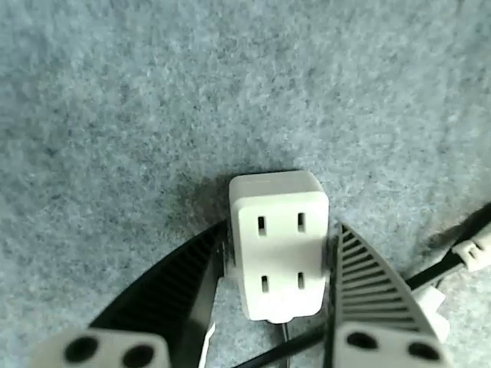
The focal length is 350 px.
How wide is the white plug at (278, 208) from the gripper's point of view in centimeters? 2.8 centimetres
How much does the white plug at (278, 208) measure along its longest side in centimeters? Roughly 5.1 centimetres.
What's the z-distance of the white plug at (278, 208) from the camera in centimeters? 10.3 centimetres.
